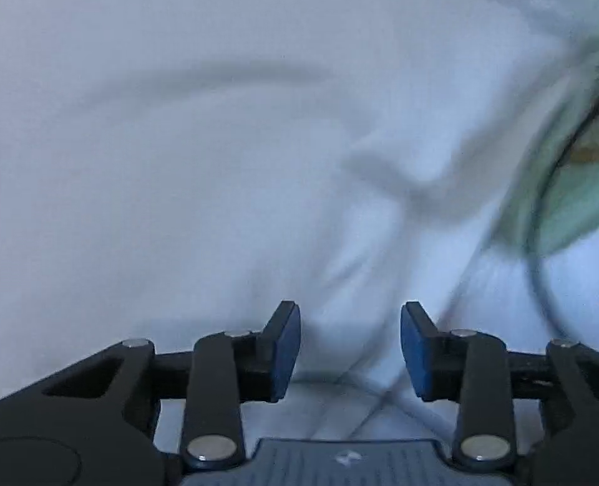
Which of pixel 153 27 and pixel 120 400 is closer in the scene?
pixel 120 400

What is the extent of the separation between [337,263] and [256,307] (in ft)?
0.158

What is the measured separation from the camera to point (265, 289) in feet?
0.770

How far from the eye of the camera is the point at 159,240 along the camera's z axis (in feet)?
0.761

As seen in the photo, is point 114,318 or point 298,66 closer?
point 114,318

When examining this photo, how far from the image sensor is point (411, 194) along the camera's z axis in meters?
0.262

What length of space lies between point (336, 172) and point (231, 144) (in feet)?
0.200

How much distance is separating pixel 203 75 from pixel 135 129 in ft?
0.174

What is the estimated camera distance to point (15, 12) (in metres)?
0.242

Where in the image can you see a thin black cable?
(566,157)

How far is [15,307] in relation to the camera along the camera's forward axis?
0.206 meters

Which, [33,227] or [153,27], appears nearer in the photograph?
[33,227]

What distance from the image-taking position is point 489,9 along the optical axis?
0.314 metres

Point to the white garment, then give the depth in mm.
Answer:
[141,82], 251 mm

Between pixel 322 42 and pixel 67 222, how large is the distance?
19.1 cm

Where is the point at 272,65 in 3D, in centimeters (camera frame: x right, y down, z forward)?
(-1.8, -10.8, 27.2)

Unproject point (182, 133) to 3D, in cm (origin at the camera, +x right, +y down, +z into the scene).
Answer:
(-6.6, -6.0, 24.9)

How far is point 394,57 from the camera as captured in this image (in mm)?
290

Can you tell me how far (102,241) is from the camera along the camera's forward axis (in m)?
0.225
